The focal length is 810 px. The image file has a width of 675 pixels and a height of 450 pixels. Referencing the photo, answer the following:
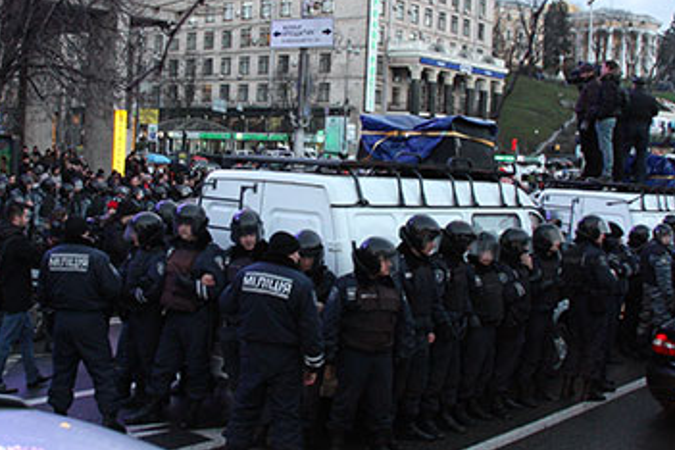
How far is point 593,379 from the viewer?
352 inches

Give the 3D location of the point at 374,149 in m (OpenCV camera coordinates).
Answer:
(0.50, -1.05, 11.19)

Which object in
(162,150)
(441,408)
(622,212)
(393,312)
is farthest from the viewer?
(162,150)

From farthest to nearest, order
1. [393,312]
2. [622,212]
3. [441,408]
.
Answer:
[622,212]
[441,408]
[393,312]

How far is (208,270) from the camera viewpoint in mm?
6979

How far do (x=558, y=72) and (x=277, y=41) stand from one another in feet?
53.2

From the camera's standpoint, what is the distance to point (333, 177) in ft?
24.0

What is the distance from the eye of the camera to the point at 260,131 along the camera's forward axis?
73428mm

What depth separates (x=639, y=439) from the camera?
755 centimetres

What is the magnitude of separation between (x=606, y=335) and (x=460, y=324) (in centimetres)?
225

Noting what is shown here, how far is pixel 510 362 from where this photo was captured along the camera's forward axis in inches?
327

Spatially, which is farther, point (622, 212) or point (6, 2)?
point (6, 2)

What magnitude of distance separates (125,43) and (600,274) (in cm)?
1417

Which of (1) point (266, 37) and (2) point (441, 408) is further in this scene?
(1) point (266, 37)

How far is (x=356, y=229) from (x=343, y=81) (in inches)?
2671

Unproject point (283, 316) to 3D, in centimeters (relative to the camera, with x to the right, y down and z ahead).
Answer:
(-40, 67, 598)

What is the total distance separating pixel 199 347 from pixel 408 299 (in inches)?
74.1

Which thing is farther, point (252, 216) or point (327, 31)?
point (327, 31)

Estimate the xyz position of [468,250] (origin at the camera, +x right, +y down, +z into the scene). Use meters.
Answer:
(1.30, 0.25, 8.26)

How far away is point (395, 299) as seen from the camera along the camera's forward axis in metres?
6.53

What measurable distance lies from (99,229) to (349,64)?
63074mm

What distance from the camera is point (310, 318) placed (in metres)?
5.94

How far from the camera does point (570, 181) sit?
41.0ft
